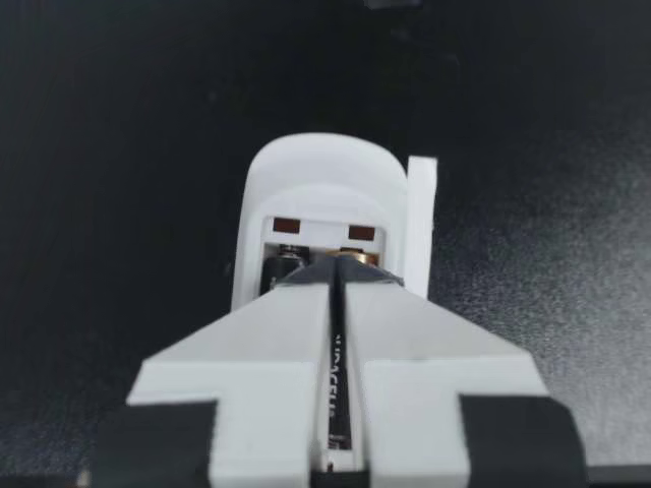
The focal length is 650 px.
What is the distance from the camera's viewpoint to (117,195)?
0.20 meters

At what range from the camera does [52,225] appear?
196 millimetres

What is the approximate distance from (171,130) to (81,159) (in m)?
0.03

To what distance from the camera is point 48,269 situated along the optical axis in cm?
19.3

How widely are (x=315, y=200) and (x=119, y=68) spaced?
0.267 ft

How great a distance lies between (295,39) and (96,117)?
68 millimetres

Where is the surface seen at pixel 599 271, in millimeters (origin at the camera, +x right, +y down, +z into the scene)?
(79, 10, 201)

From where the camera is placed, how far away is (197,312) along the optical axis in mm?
192

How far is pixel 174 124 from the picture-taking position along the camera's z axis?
0.20 m

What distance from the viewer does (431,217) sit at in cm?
20.0

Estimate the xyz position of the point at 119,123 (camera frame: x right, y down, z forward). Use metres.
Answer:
(-0.071, -0.037, 0.204)

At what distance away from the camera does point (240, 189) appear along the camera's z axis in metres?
0.20

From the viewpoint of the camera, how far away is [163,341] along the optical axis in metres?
0.19

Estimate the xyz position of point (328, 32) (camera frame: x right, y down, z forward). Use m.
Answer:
(-0.006, -0.069, 0.213)

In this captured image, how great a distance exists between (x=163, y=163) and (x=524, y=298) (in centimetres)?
11.9

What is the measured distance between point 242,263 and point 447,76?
92 mm

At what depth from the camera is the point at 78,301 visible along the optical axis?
0.628ft

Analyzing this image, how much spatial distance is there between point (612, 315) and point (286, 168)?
10.9cm
